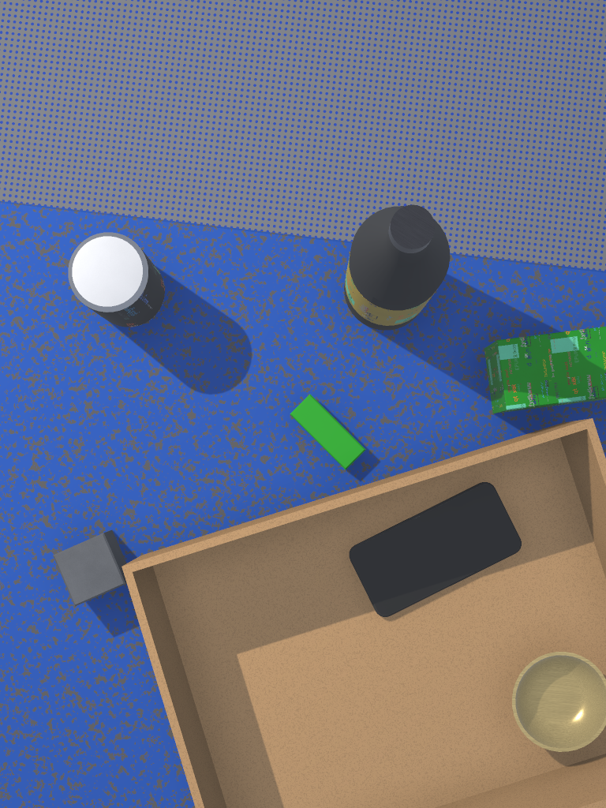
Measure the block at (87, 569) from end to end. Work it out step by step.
Actual size ≈ 5.7 cm
Edge pixels: (64, 580), (122, 555)
Size in the image = sqrt((122 - 64)^2 + (580 - 555)^2) = 63 px
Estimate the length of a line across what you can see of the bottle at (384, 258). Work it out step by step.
Actual size ≈ 7.4 cm
Edge pixels: (354, 236), (433, 295)
Size in the image = sqrt((433 - 354)^2 + (295 - 236)^2) = 99 px
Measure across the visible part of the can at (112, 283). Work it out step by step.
Actual size ≈ 6.3 cm
Edge pixels: (89, 307), (143, 253)
Size in the image = sqrt((143 - 89)^2 + (307 - 253)^2) = 76 px
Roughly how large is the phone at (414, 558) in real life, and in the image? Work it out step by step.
Actual size ≈ 14.5 cm
Edge pixels: (362, 585), (507, 513)
Size in the image = sqrt((507 - 362)^2 + (585 - 513)^2) = 162 px
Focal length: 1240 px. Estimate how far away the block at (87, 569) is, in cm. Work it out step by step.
Depth = focal length * actual size / size in the image = 1240 * 5.7 / 63 = 112.2 cm
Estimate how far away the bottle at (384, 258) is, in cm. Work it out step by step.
Depth = focal length * actual size / size in the image = 1240 * 7.4 / 99 = 92.7 cm
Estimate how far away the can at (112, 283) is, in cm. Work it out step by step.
Depth = focal length * actual size / size in the image = 1240 * 6.3 / 76 = 102.8 cm
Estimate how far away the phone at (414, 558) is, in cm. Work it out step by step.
Depth = focal length * actual size / size in the image = 1240 * 14.5 / 162 = 111.0 cm
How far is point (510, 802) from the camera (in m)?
1.06
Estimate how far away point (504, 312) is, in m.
1.13
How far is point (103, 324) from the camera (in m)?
1.13
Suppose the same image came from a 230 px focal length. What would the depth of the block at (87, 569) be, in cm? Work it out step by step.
Depth = focal length * actual size / size in the image = 230 * 5.7 / 63 = 20.8 cm
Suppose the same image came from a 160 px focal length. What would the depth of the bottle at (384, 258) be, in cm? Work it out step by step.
Depth = focal length * actual size / size in the image = 160 * 7.4 / 99 = 12.0 cm
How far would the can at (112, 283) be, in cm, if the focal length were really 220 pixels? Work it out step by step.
Depth = focal length * actual size / size in the image = 220 * 6.3 / 76 = 18.2 cm
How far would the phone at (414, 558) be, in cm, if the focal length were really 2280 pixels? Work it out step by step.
Depth = focal length * actual size / size in the image = 2280 * 14.5 / 162 = 204.1 cm
